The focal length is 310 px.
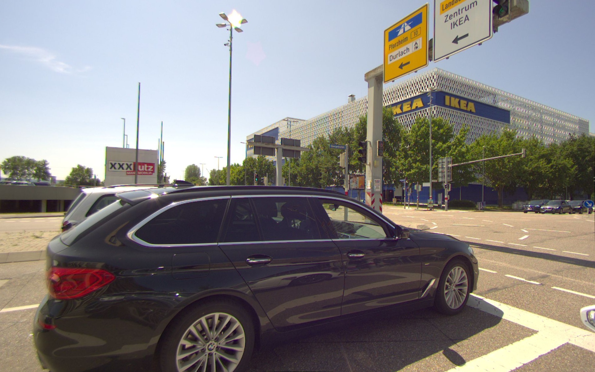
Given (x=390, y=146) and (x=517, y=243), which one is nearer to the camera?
(x=517, y=243)

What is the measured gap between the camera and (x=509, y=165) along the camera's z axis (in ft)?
169

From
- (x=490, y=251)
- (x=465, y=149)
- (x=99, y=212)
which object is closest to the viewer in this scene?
(x=99, y=212)

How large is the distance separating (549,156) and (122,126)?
260 feet

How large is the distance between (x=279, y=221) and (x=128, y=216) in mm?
1830

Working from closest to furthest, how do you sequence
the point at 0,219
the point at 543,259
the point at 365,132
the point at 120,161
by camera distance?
the point at 543,259, the point at 365,132, the point at 0,219, the point at 120,161

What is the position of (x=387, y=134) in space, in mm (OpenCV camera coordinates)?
(19495, -11581, 68104)

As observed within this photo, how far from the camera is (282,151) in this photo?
29073 millimetres

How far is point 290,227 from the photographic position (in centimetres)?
415

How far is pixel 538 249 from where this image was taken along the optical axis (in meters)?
7.80

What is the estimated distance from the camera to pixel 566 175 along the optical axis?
55948 millimetres

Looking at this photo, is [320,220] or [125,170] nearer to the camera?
[320,220]

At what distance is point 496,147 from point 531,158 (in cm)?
564

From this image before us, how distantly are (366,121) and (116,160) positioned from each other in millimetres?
30505

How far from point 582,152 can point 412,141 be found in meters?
44.0

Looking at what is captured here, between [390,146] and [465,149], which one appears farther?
[390,146]

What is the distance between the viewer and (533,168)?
51.0m

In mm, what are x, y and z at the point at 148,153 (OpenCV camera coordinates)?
(-16824, -3676, 33852)

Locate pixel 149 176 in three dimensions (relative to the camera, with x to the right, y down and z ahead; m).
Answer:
(-16.70, -1.24, 33.87)

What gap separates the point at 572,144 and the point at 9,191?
94193mm

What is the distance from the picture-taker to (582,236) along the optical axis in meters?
10.4

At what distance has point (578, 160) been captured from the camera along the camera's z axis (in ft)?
217

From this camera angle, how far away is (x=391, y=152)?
59247mm
